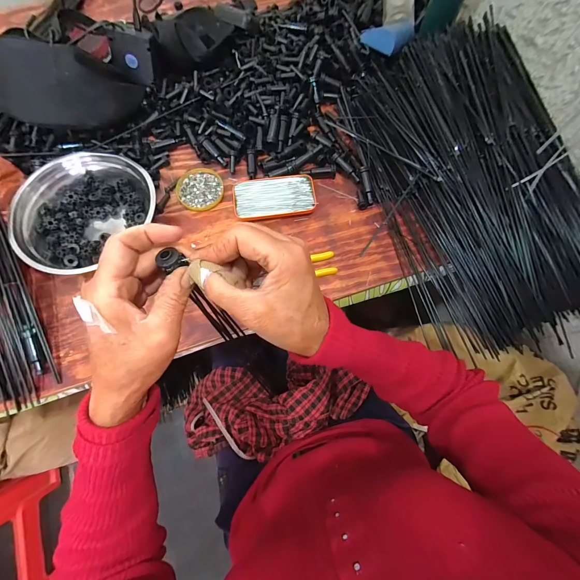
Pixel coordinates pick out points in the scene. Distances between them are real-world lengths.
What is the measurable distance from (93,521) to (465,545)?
288 mm

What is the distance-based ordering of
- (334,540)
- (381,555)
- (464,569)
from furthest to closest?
(334,540) → (381,555) → (464,569)

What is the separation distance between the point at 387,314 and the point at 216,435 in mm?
840

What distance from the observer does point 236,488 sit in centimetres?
51.7

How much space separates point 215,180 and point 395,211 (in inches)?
13.30

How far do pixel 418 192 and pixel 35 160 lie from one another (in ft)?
2.228

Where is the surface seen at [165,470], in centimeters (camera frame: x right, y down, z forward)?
(-48.3, 70.2, 113.7)

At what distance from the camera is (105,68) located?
0.535 metres

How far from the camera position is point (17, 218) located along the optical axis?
0.459 meters

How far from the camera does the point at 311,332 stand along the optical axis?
0.226 meters

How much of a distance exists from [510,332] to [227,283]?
1.577 ft

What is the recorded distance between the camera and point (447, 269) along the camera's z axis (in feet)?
1.651

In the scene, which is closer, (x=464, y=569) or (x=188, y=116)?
(x=464, y=569)

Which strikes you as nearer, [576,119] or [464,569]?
[464,569]

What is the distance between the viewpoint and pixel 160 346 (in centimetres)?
21.1

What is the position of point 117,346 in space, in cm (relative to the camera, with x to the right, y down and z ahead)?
(-12.2, 4.0, 20.6)

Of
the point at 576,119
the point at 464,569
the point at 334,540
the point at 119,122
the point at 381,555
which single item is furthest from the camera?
the point at 119,122

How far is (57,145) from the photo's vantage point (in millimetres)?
551

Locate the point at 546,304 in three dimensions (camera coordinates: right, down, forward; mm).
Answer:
(410, 24, 467)

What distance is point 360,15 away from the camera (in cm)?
63.7

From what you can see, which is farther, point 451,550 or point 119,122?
point 119,122

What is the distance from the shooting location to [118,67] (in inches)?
21.46

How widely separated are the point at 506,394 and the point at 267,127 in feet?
2.407
